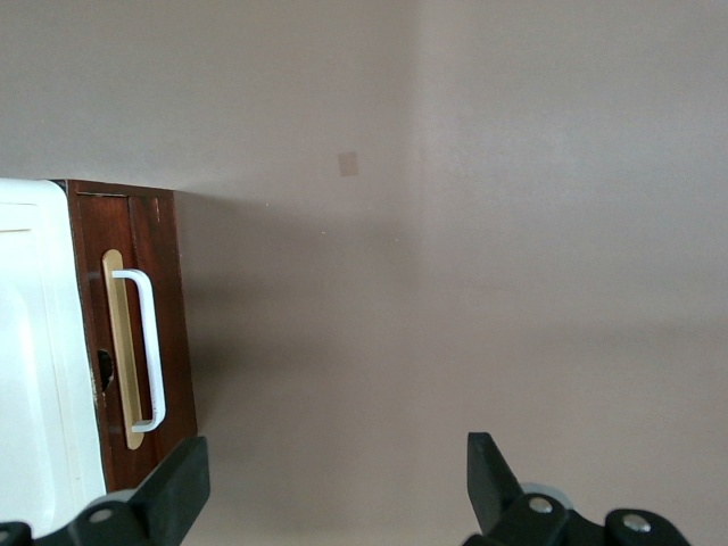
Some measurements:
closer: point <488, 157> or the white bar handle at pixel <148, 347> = The white bar handle at pixel <148, 347>
